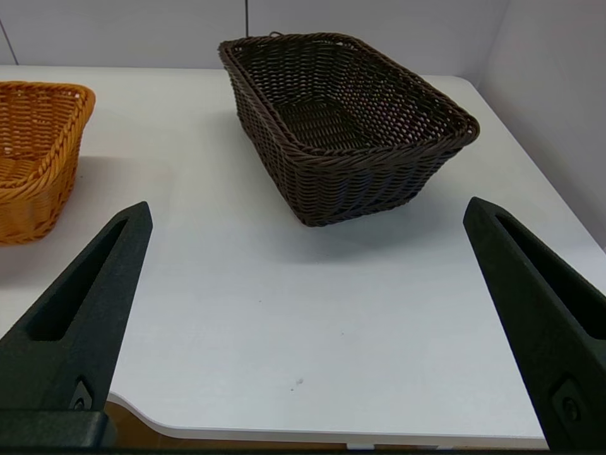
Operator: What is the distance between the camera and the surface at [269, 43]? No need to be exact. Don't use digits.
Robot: Fifty-three centimetres.
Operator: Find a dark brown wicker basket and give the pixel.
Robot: [345, 123]
